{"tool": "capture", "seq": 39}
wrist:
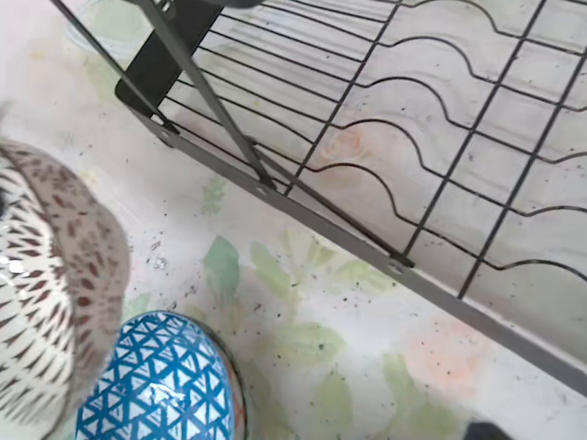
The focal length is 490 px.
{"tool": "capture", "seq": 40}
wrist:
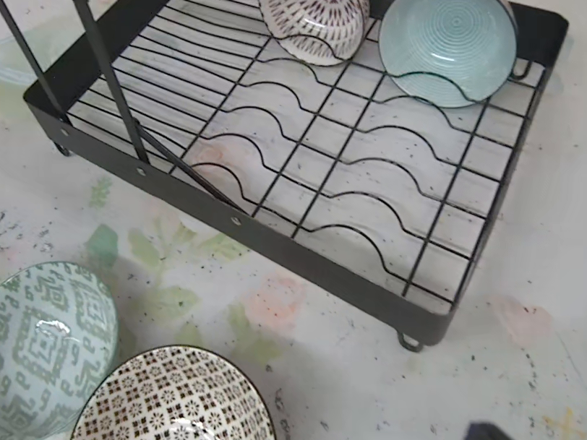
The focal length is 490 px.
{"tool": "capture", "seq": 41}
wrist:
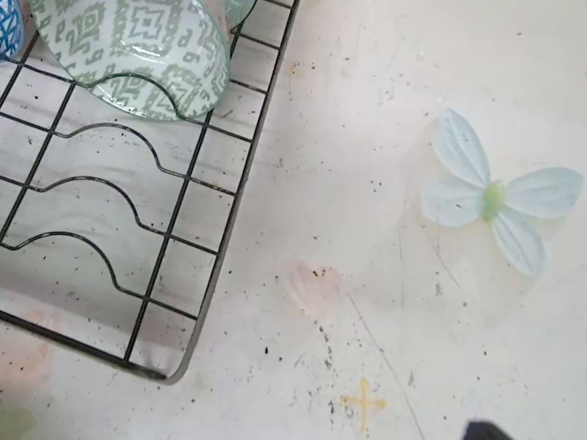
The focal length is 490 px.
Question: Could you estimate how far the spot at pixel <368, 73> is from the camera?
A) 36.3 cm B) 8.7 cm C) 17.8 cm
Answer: A)

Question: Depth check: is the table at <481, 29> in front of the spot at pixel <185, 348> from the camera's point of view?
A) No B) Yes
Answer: A)

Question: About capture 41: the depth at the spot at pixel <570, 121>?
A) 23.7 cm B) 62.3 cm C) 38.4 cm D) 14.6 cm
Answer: C)

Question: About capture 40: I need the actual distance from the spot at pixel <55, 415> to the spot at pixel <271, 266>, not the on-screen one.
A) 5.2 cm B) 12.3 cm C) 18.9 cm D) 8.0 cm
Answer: C)

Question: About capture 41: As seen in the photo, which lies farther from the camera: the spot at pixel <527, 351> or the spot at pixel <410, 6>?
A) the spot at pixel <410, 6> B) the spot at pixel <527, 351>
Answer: A)

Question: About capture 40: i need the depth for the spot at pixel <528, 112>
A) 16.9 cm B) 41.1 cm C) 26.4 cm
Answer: B)

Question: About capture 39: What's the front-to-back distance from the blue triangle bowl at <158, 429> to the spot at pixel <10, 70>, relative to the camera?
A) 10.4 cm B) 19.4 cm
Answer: B)

